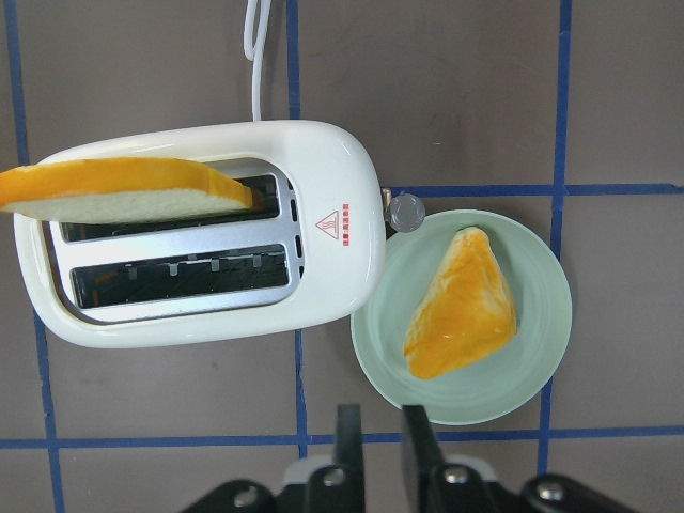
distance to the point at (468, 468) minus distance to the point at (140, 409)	-36.9 centimeters
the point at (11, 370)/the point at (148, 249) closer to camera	The point at (148, 249)
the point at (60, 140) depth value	44.3 centimeters
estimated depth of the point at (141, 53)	43.2 centimeters
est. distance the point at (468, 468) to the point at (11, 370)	50.8 centimeters
